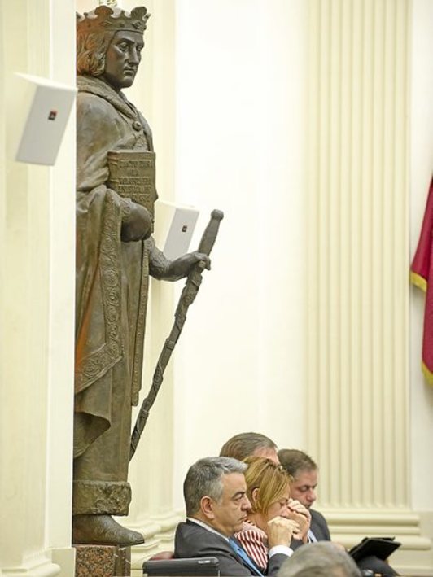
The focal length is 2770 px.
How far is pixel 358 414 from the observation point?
20.2 meters

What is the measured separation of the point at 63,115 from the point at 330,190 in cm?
1009

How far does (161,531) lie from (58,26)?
5.69 m

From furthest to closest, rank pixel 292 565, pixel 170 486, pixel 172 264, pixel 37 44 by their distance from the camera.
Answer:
1. pixel 170 486
2. pixel 172 264
3. pixel 37 44
4. pixel 292 565

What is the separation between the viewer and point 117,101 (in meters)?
13.1

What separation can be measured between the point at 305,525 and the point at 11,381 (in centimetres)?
315

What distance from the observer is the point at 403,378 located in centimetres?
2003

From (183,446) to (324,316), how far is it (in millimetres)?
1914

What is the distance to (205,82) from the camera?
20.0 metres

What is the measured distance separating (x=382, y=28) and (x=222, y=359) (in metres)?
2.73

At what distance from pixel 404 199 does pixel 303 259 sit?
899 mm

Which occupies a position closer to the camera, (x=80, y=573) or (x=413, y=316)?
(x=80, y=573)

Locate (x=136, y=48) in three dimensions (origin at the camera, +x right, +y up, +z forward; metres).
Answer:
(-0.39, 1.15, 13.32)

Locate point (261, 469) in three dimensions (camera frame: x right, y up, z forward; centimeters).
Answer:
(22, -88, 1345)

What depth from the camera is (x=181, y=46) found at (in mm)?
18927

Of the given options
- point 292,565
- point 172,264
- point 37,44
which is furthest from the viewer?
point 172,264

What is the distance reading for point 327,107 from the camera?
67.0ft

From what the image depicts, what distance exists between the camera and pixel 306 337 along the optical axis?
66.8ft

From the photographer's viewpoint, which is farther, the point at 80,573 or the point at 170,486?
the point at 170,486

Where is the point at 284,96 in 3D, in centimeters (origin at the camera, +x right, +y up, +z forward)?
(51, 143, 2062)

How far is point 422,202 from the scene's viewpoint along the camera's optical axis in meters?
20.3

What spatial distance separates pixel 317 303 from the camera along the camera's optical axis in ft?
66.7

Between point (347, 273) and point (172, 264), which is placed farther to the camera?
point (347, 273)
